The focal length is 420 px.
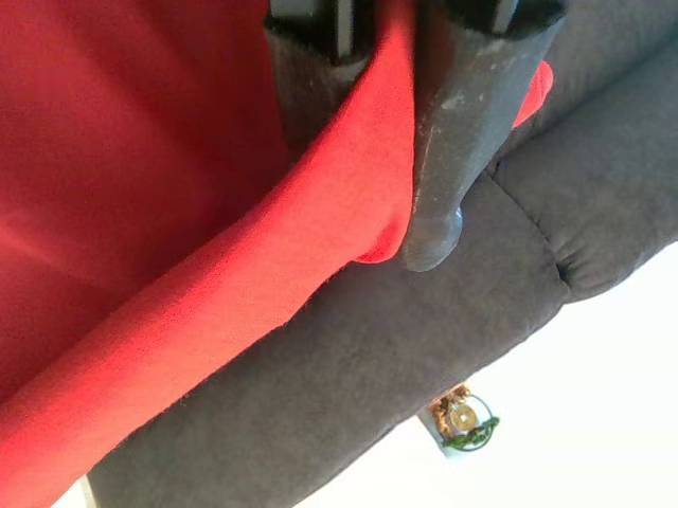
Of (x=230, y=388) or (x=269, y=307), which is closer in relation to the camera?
(x=269, y=307)

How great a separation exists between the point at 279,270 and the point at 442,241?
3.6cm

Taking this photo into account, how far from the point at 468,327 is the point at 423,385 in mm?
90

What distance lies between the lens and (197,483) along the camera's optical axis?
493mm

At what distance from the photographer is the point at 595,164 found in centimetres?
51.6

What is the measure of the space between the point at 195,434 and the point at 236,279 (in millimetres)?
519

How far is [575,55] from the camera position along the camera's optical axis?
554 millimetres

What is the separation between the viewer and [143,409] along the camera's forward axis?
0.226 ft

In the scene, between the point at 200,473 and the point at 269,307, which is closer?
the point at 269,307

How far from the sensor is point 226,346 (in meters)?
0.065

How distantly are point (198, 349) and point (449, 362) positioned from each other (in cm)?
48.7

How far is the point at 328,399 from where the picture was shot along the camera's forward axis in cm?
49.3

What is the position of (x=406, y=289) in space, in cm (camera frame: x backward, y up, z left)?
(-51.1, -3.8, -8.0)

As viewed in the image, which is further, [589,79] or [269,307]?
[589,79]

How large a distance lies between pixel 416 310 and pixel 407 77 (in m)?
0.465

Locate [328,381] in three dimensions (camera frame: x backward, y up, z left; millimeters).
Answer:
(-494, -146, 14)

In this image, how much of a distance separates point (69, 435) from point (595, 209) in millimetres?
582

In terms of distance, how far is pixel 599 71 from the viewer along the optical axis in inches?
21.89

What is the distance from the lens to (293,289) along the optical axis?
63mm

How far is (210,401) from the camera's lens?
1.677 feet

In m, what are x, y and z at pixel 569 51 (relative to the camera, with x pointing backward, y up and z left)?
(-0.554, 0.279, -0.308)
